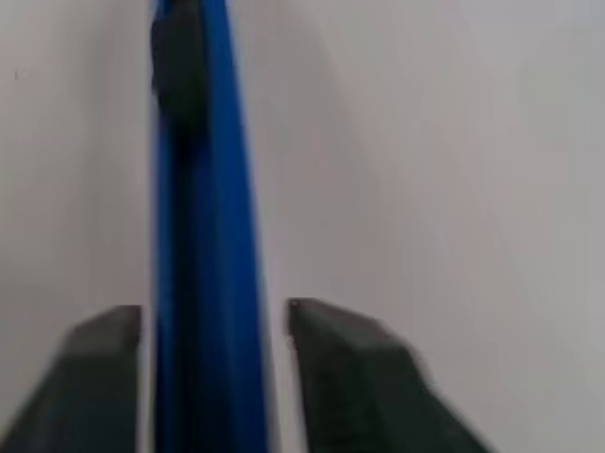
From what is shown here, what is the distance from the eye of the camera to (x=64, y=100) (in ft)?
0.445

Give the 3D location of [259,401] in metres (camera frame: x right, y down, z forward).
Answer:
(-0.005, 0.021, 0.086)

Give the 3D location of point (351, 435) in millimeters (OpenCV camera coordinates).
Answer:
(5, 22, 77)

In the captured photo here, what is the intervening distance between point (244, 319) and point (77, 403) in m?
0.027

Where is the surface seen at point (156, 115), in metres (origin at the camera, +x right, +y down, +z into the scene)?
(-0.022, -0.017, 0.111)

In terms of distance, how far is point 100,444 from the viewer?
6.5cm

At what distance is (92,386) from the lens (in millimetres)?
73

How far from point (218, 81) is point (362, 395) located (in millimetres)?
53

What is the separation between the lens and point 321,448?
8.5 cm

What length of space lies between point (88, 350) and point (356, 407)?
0.098 feet

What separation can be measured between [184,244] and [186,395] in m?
0.022

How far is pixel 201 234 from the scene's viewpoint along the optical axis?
98mm

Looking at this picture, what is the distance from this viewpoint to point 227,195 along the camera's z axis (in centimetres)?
10.1

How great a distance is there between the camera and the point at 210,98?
0.349 ft

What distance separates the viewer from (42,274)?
0.122 metres

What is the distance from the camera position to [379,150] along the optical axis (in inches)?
5.50
